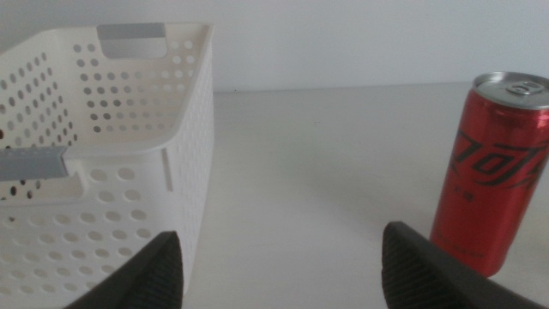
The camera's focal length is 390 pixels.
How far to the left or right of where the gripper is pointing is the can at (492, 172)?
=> 12.6 centimetres right
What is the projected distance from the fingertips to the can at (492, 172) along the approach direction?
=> 11.1 centimetres
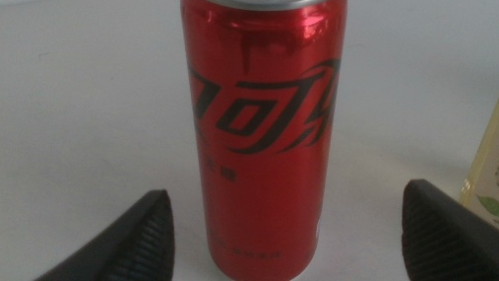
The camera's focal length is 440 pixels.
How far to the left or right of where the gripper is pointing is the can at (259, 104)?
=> 1.0 centimetres left
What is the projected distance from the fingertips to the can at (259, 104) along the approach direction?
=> 3.1 centimetres
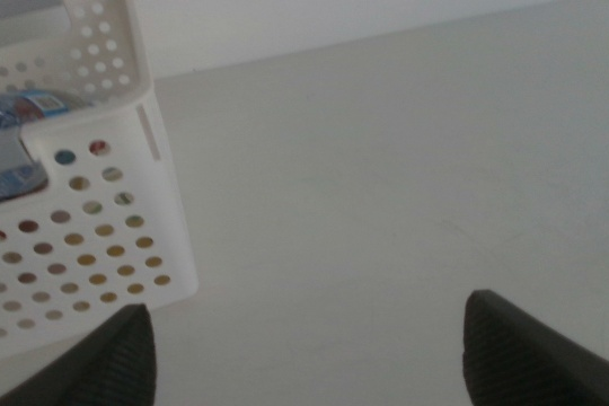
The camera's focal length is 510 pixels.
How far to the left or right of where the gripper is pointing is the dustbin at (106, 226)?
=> 9.8 centimetres left
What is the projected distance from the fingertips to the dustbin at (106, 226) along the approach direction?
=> 13.2 centimetres
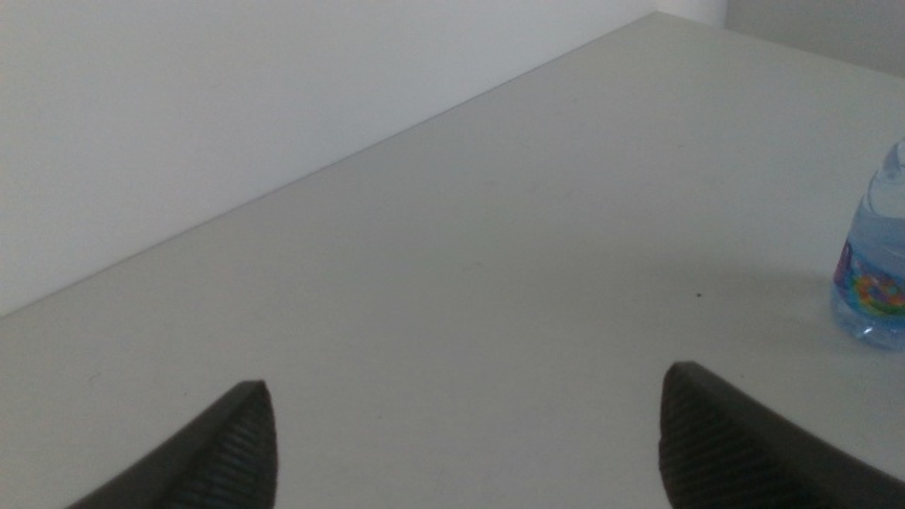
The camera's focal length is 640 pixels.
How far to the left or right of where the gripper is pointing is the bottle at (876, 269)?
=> 22.2 centimetres right
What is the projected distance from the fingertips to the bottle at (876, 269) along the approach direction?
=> 21.3 centimetres
